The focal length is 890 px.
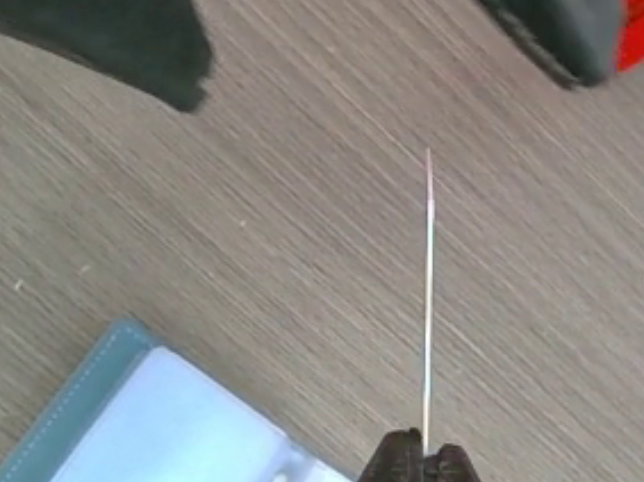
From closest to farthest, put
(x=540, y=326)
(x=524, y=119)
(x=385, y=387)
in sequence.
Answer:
(x=385, y=387), (x=540, y=326), (x=524, y=119)

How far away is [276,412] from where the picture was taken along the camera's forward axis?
1.094 feet

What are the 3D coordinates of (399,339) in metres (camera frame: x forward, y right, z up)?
(0.362, 0.032, -0.040)

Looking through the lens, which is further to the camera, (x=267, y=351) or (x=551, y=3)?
(x=267, y=351)

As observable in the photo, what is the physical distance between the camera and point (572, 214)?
418 mm

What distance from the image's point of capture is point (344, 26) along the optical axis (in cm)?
41.1

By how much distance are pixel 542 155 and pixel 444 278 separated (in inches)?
3.52

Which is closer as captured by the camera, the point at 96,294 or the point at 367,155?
the point at 96,294

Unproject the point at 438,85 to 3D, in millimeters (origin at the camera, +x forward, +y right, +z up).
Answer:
(417, 54, 71)

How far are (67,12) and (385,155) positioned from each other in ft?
0.825

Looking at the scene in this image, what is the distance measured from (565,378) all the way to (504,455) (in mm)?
50

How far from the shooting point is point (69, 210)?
336mm

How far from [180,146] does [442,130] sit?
0.392ft

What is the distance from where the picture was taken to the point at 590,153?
17.19 inches

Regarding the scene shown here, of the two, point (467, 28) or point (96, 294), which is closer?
point (96, 294)

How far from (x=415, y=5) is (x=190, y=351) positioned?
202 millimetres

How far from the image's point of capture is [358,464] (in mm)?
336

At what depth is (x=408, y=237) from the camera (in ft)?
1.252

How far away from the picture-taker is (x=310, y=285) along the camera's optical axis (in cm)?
35.8

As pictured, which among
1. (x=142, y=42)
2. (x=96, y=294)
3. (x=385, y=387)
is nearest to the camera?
(x=142, y=42)

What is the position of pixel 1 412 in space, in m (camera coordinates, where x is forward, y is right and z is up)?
(0.303, -0.105, -0.057)

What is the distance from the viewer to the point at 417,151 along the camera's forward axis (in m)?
0.400
